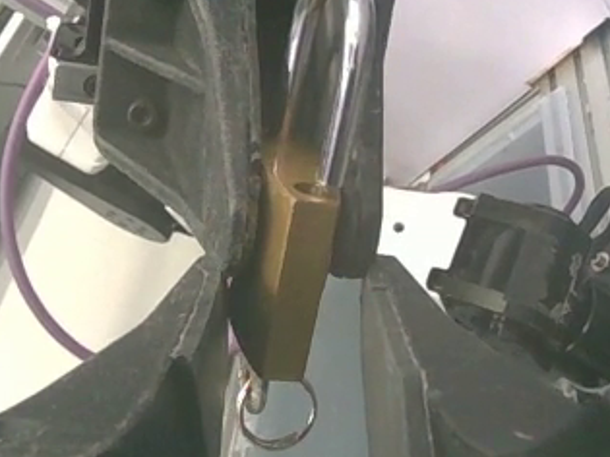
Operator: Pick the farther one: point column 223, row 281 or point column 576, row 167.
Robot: point column 576, row 167
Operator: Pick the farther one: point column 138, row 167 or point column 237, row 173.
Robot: point column 138, row 167
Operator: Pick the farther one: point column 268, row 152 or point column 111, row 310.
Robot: point column 111, row 310
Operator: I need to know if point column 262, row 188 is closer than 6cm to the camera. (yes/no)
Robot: no
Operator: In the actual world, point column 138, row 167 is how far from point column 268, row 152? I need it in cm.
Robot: about 5.2cm
